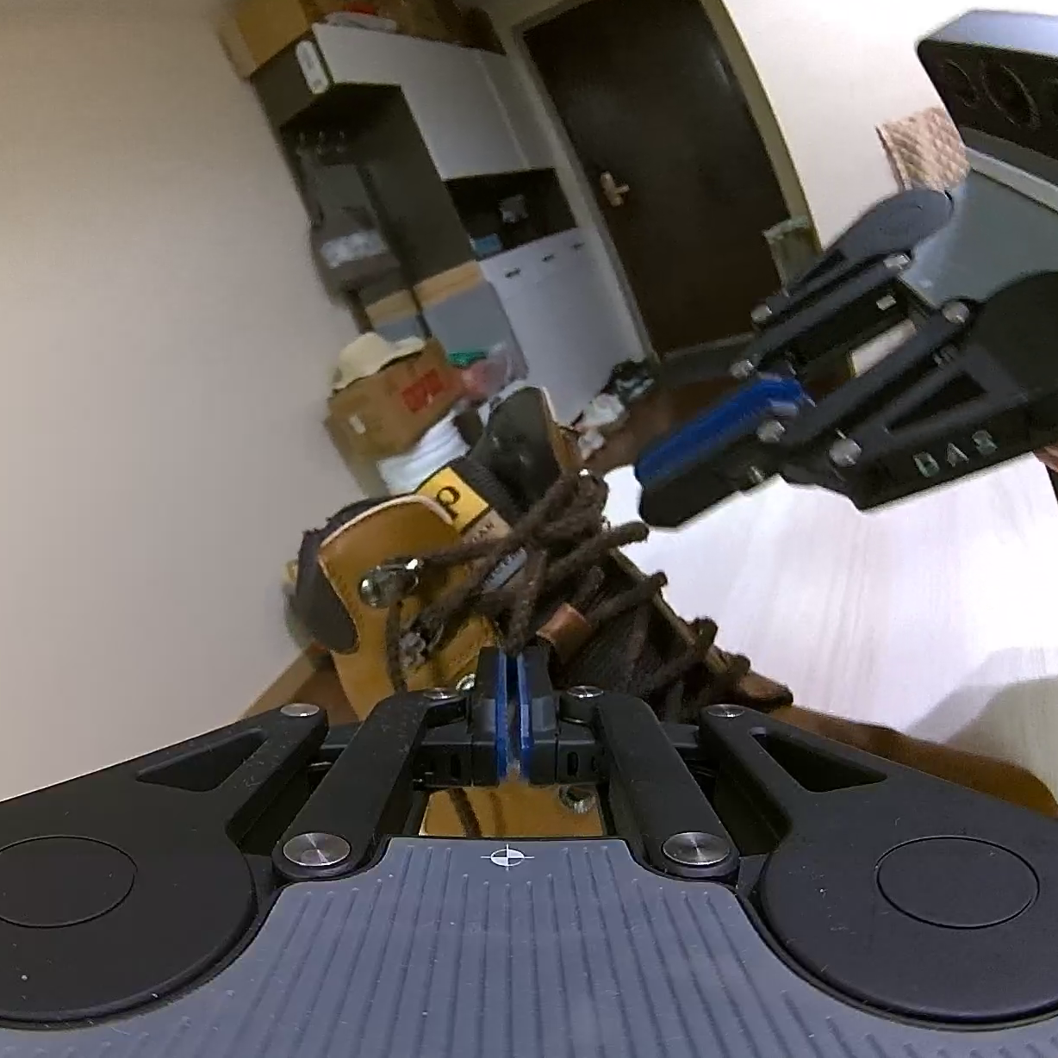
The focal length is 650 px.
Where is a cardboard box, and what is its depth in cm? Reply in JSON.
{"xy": [382, 413], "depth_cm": 220.4}
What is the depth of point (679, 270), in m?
3.712
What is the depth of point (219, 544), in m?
1.921
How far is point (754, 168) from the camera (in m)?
3.147
